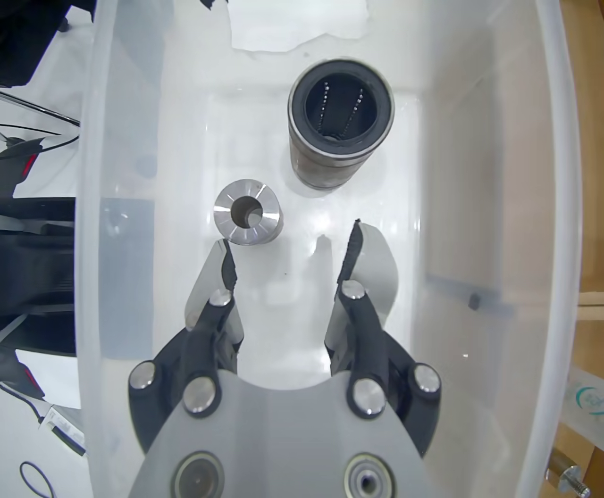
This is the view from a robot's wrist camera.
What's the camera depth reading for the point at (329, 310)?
Approximately 17.7 cm.
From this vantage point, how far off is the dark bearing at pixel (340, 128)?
15.5 cm.
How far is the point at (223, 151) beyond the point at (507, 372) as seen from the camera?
Something like 8.1 cm.
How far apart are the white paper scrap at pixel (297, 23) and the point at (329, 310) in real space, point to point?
Looks like 23.5 cm.
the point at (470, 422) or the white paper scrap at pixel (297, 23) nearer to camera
The nearer one is the point at (470, 422).
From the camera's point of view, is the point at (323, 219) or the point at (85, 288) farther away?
The point at (323, 219) is the farther one.
